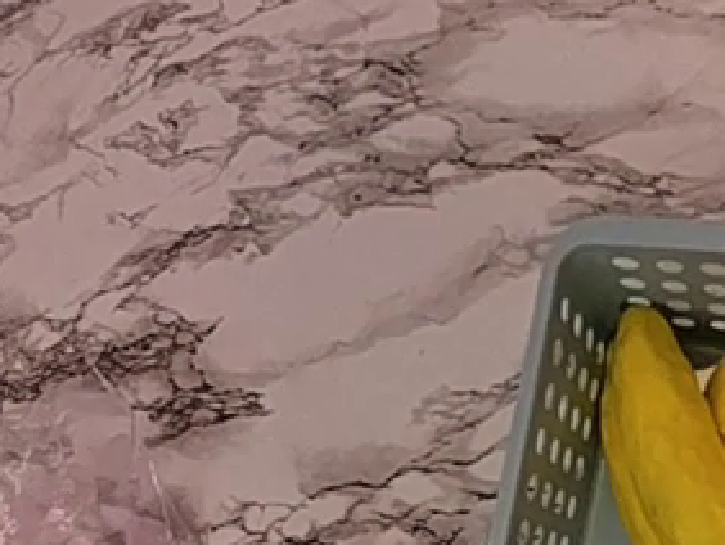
The distance separating the banana near (713, 533) and the spot at pixel (620, 338) is roughly 0.08 metres.
As the crow flies, the spot at pixel (402, 188) to the spot at pixel (302, 119) is 0.08 metres.
The depth of the banana near (713, 533) is 0.24 metres.
From where the picture was taken, the spot at pixel (65, 201) is about 0.52 metres away.
The straight-line distance between the spot at pixel (659, 230) and the spot at pixel (626, 222) is 0.01 metres.
Measured from the camera, the spot at pixel (659, 230) is 0.27 metres away.
distance from the spot at pixel (554, 1) to the spot at pixel (65, 201) is roughly 0.31 metres
From the lens, the spot at pixel (626, 222) is about 0.27 metres away.
